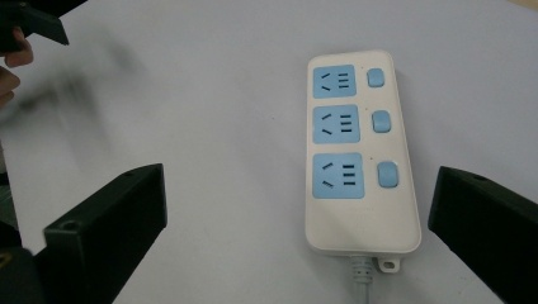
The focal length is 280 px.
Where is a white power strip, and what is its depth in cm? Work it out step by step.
Position in the image: (363, 223)
Opposite edges: (307, 161), (409, 161)
Span in pixels = 409 - 307 = 102 px
Real span ~ 6.8 cm
Distance = focal length * real span / span in pixels = 280 * 6.8 / 102 = 18.7 cm
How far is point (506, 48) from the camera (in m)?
0.235
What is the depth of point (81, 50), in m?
0.393
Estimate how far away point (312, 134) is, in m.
0.209
